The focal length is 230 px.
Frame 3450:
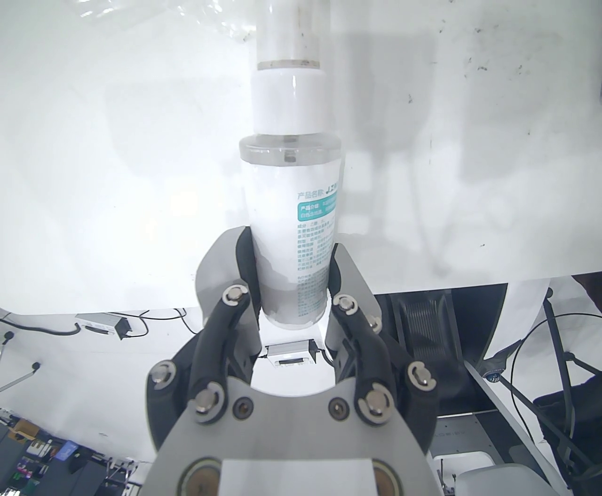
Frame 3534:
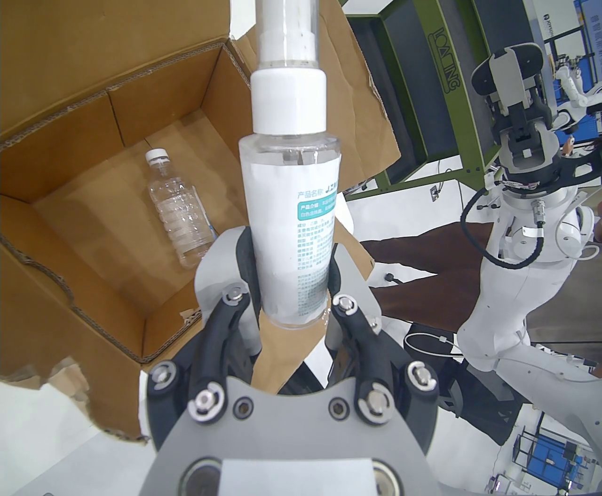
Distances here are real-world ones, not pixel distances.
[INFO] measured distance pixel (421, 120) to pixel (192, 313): 122.7 centimeters
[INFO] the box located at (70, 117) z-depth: 19.1 centimeters
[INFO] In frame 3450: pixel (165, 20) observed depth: 7.9 centimeters
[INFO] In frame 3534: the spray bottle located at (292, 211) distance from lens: 8.5 centimeters
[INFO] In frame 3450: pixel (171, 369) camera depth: 6.9 centimeters
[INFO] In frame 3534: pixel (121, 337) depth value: 22.2 centimeters
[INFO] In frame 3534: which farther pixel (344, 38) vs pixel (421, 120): pixel (421, 120)
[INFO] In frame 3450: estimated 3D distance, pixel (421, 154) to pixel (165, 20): 12.0 centimeters
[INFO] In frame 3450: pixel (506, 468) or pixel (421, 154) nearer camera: pixel (421, 154)
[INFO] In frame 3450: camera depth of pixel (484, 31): 7.4 centimeters
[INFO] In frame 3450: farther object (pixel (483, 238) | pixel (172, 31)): pixel (483, 238)
